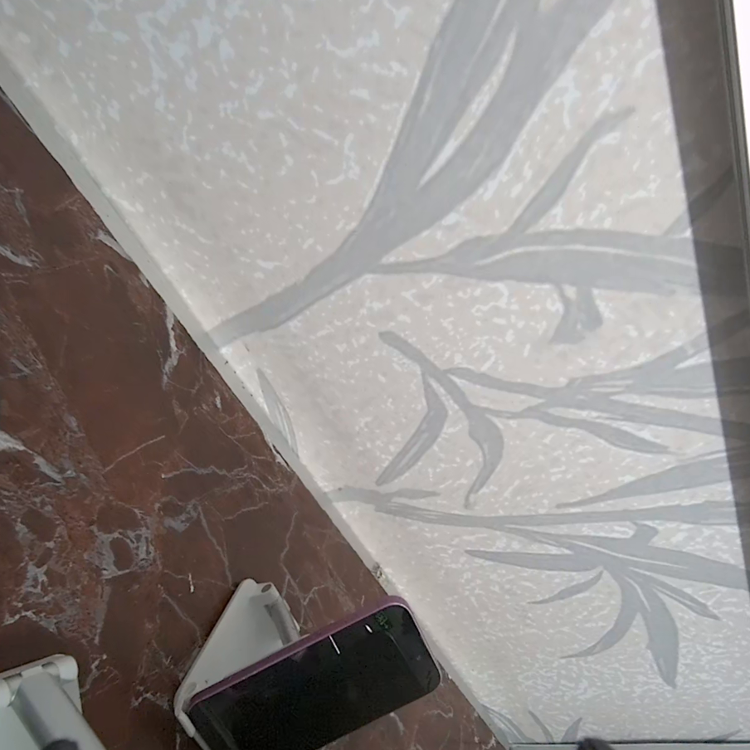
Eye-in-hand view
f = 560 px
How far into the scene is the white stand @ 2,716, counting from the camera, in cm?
25.7 centimeters

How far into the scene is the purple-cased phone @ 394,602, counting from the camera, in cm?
32.3 centimeters

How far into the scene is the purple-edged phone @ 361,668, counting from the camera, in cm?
33.4 centimeters

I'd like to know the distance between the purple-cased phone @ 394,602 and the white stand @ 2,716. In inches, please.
8.0 inches

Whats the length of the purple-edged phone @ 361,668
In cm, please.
14.3 centimeters

